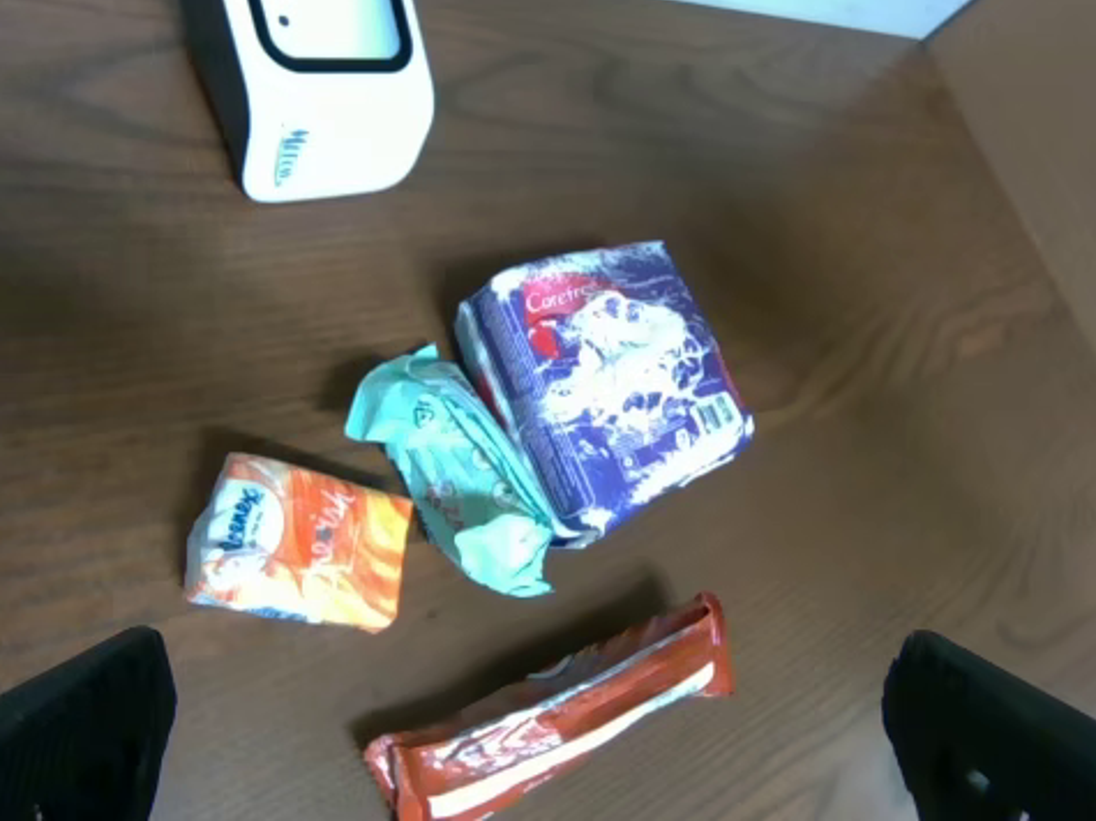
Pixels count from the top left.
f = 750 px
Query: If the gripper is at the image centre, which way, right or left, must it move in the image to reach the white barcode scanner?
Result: Left
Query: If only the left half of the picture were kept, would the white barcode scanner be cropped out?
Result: No
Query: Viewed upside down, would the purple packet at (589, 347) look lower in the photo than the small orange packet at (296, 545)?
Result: Yes
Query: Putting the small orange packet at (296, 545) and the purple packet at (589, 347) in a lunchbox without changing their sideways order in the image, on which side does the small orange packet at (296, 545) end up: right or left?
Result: Left
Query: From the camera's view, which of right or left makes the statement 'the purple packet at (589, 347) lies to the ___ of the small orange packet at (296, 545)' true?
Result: Right
